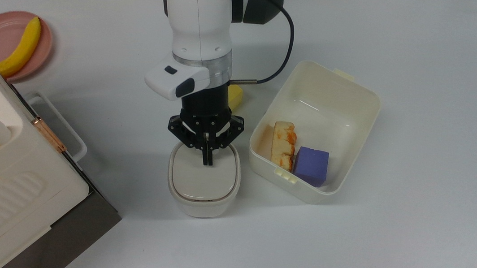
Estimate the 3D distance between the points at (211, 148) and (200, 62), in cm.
18.7
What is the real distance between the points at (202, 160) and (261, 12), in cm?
27.6
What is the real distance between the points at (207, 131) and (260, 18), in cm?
20.2
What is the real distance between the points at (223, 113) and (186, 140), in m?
0.086
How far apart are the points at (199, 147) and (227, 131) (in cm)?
5.5
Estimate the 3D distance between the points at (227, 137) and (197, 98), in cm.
10.6
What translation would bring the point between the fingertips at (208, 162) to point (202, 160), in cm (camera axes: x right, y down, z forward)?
-1.0, -0.4, -1.2
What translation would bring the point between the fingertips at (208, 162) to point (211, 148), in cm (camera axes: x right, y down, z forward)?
0.7, -2.8, -3.6
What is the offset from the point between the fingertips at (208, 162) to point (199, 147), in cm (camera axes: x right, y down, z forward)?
-1.4, -2.9, -3.7
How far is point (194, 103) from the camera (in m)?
0.603
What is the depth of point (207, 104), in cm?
60.2
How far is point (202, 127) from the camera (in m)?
0.662
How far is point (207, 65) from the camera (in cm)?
55.4
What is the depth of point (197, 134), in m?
0.662
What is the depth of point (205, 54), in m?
0.544
